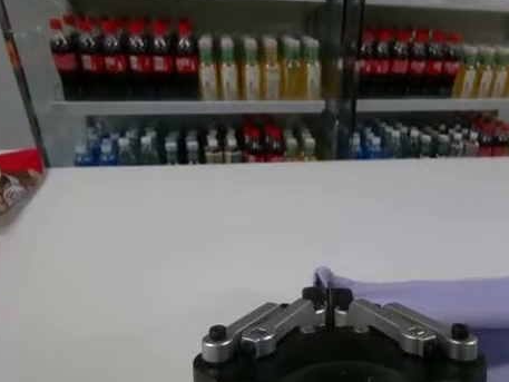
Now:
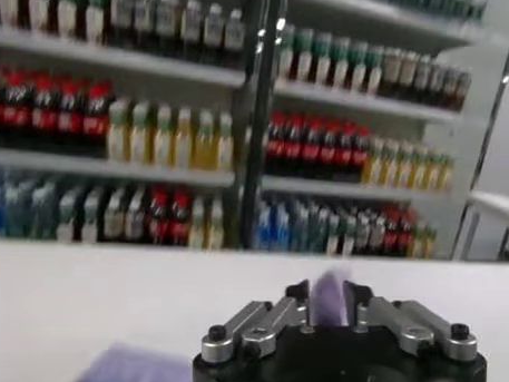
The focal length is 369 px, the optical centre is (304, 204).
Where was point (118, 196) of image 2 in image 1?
[213, 136]
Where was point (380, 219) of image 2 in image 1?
[473, 134]
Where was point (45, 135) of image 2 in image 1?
[143, 81]
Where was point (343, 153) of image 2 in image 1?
[434, 64]
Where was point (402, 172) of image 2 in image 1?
[498, 78]
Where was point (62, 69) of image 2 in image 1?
[140, 13]
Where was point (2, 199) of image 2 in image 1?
[116, 148]
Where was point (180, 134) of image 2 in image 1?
[269, 63]
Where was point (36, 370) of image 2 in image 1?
[303, 262]
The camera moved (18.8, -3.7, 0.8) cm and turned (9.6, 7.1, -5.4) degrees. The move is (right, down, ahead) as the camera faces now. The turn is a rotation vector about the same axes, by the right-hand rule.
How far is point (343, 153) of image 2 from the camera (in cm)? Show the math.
Match in image 1: (434, 64)
Lens distortion: small
With the camera's turn undone = (434, 64) rotated by (-9.6, -7.1, 5.4) degrees = (389, 144)
Disparity in x = 389 − 343 = 46 px
Pixels from centre = 389 − 304 = 85 px
Depth = (focal length × move right − pixels from centre × move ahead) / disparity = (369 × 18.8 − 85 × 0.8) / 46 = (6937.2 − 68) / 46 = 6869.2 / 46 = 149.3 cm
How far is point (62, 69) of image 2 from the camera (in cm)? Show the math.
Match in image 1: (140, 13)
Lens distortion: small
With the camera's turn undone = (140, 13) rotated by (-9.6, -7.1, 5.4) degrees = (113, 61)
Disparity in x = 113 − 62 = 51 px
Pixels from centre = 113 − 304 = -191 px
Depth = (focal length × move right − pixels from centre × move ahead) / disparity = (369 × 18.8 − (-191) × 0.8) / 51 = (6937.2 − (-152.8)) / 51 = 7090 / 51 = 139.0 cm
